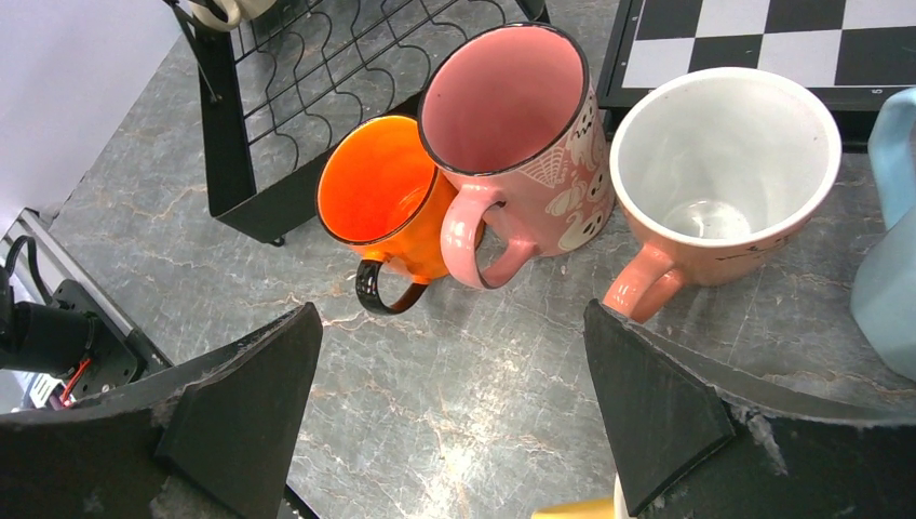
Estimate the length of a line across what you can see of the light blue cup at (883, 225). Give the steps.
Real span ≈ 10.8 cm
Endpoints: (883, 105), (883, 360)
Span in pixels = 360 − 105 = 255 px
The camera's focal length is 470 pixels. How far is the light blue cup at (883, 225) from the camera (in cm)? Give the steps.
Depth = focal length × real span / span in pixels = 470 × 10.8 / 255 = 19.9 cm
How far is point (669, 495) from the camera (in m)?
0.090
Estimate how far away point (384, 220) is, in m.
0.339
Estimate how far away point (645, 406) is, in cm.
10.1
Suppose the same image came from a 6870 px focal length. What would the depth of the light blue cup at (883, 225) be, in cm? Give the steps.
Depth = focal length × real span / span in pixels = 6870 × 10.8 / 255 = 291.0 cm
